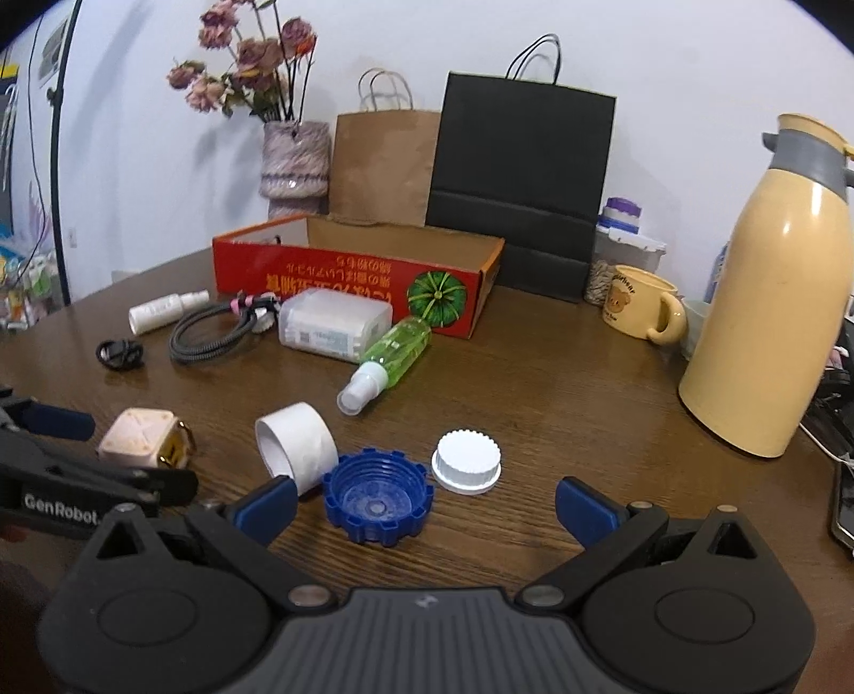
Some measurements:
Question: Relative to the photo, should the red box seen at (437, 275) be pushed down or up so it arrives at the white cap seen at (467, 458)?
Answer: Down

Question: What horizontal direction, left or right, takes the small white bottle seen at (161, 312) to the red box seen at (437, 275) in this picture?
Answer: Right

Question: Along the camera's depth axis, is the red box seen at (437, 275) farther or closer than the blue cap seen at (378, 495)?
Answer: Farther

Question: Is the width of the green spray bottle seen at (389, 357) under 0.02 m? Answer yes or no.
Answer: No

